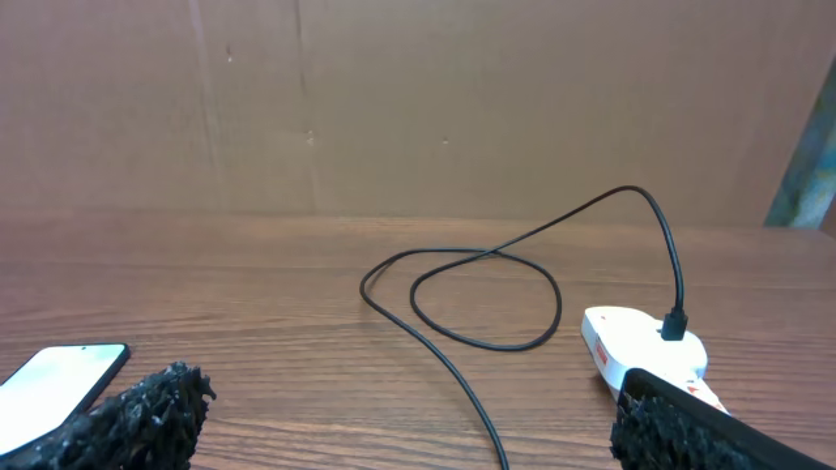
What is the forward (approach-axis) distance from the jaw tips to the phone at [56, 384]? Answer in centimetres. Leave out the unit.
17.2

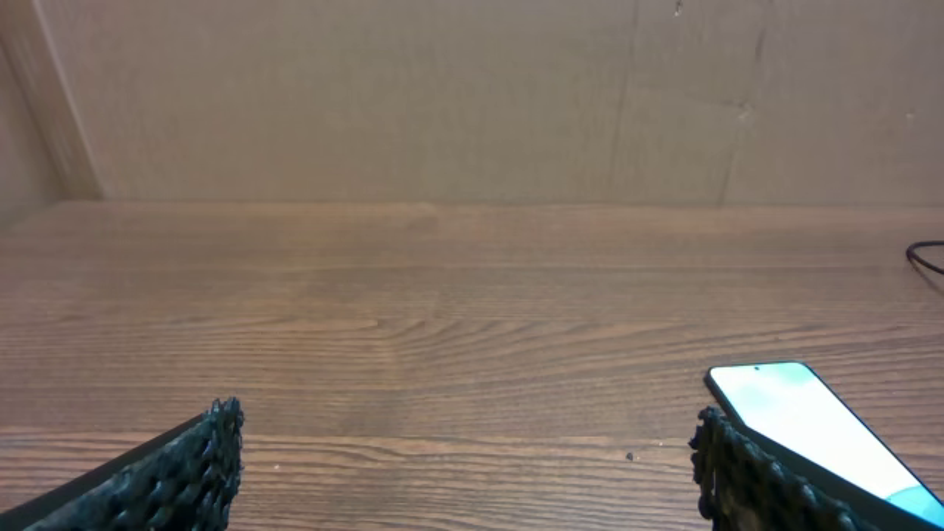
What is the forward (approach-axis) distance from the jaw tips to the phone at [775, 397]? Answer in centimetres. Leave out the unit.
17.5

